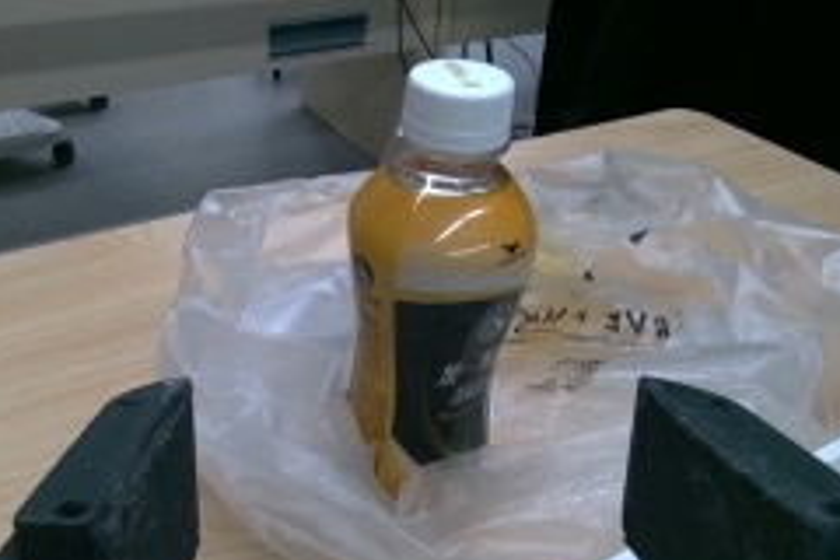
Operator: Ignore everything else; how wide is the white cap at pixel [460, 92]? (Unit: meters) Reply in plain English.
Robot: Side to side, the width of the white cap at pixel [460, 92] is about 0.029 m.
